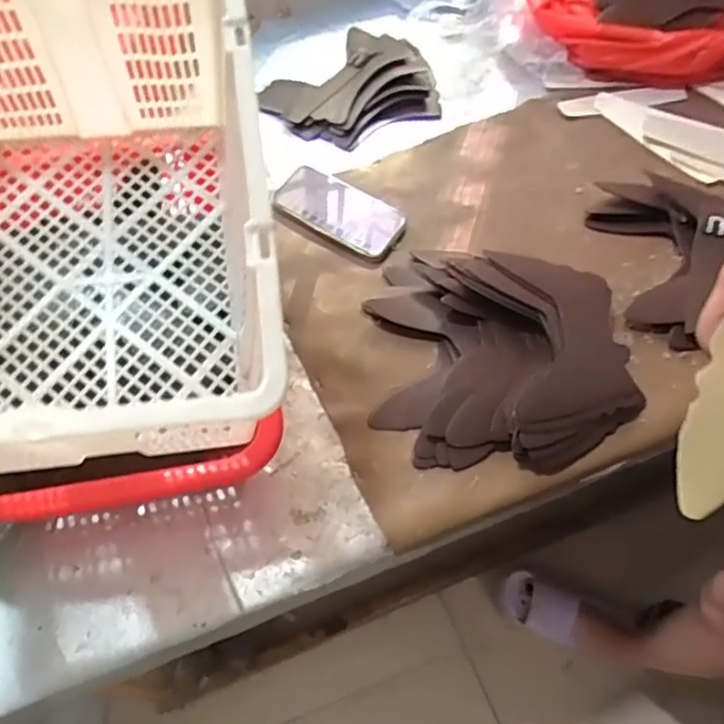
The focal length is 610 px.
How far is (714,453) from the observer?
1.352 ft

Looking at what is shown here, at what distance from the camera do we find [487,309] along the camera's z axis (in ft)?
2.161

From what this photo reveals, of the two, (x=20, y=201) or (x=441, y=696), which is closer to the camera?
(x=20, y=201)

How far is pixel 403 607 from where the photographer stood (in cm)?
121.3

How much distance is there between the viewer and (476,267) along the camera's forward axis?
0.651 m

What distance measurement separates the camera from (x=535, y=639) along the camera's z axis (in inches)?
47.68

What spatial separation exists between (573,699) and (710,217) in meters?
0.929

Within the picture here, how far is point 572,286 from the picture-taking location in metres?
0.670

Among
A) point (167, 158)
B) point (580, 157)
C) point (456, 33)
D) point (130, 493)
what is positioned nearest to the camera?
point (130, 493)

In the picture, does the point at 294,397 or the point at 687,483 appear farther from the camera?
the point at 294,397

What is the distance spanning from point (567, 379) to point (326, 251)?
31.0 cm

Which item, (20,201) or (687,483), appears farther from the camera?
(20,201)

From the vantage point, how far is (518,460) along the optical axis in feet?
1.969

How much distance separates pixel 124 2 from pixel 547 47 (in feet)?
1.957

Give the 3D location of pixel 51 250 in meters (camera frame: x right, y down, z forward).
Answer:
(-0.292, -0.103, 0.559)

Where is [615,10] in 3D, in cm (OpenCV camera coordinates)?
(32.9, -45.9, 86.2)

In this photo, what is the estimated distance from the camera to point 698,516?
41.1 cm

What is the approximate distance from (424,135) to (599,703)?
3.504 feet

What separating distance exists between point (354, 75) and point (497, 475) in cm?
57.3

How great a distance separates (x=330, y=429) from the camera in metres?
0.617

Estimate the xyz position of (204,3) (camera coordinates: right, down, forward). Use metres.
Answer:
(-0.133, -0.297, 0.518)

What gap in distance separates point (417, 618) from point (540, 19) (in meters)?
1.041

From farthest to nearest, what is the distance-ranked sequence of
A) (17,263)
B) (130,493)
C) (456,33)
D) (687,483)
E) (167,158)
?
(456,33), (167,158), (17,263), (130,493), (687,483)
